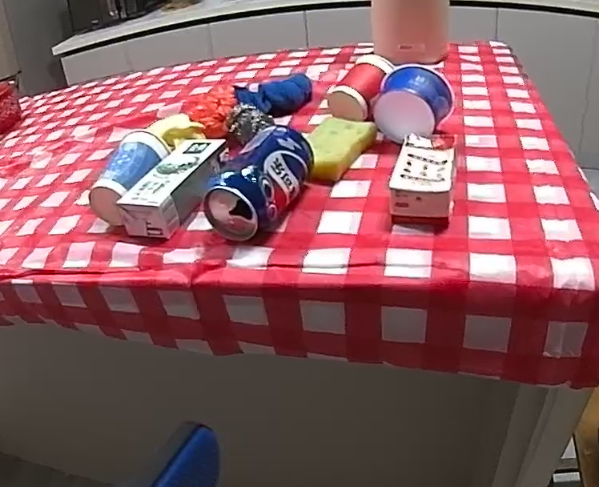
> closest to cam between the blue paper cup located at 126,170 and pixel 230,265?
pixel 230,265
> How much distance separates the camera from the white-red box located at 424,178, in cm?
39.0 centimetres
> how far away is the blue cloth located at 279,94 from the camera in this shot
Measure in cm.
61.3 centimetres
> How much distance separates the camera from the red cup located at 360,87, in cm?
54.3 centimetres
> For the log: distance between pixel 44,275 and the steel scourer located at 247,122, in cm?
27.1 centimetres
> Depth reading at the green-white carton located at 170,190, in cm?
43.4 centimetres
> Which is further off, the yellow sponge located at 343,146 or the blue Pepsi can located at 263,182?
the yellow sponge
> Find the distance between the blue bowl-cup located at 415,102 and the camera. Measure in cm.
47.2 centimetres
